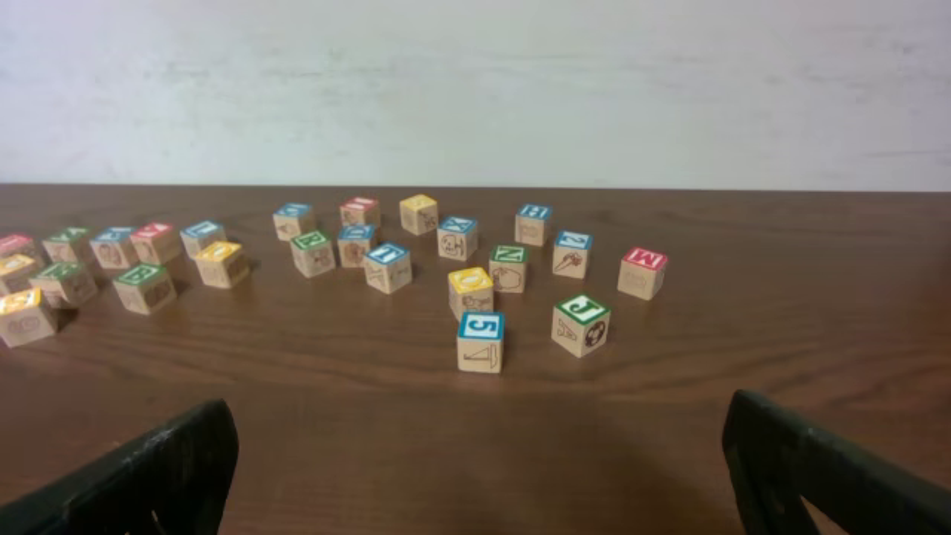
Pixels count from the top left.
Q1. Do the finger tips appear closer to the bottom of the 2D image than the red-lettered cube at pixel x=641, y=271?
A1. Yes.

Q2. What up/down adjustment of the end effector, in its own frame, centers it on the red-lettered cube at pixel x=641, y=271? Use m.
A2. Down by 0.099 metres.

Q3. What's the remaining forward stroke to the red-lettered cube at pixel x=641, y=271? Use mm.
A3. Approx. 291 millimetres.

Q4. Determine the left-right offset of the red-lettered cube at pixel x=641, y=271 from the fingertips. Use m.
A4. Right by 0.139 metres.

